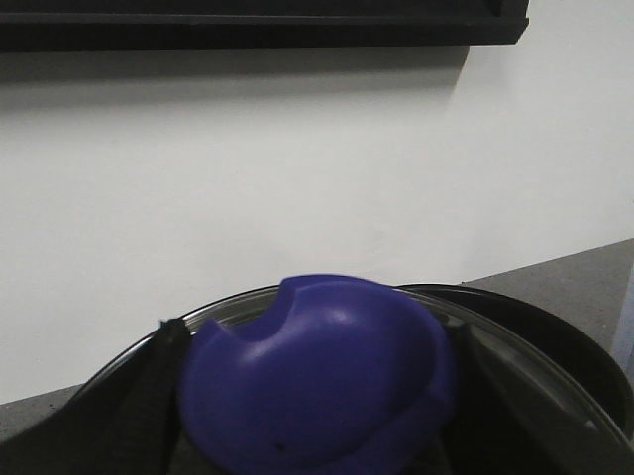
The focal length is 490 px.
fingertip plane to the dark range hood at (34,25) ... 9 in
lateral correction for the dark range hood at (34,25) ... left
